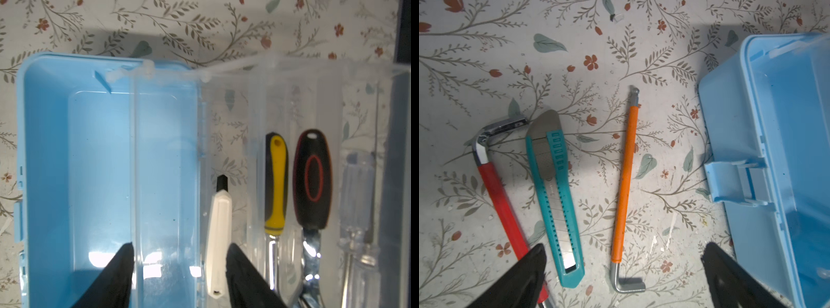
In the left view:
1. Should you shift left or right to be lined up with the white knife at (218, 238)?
right
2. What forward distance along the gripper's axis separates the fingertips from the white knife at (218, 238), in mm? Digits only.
46
